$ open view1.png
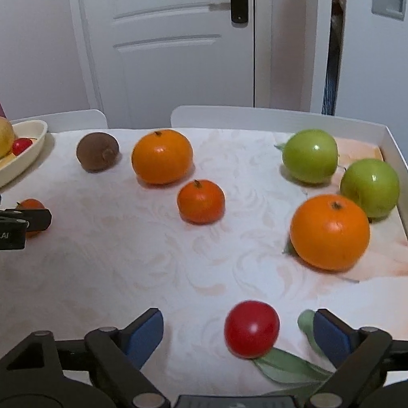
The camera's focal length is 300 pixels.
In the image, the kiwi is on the left.
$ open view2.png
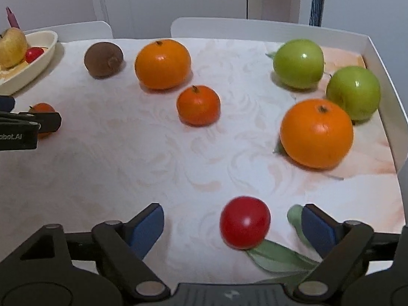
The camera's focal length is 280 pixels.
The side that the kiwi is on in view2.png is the left.
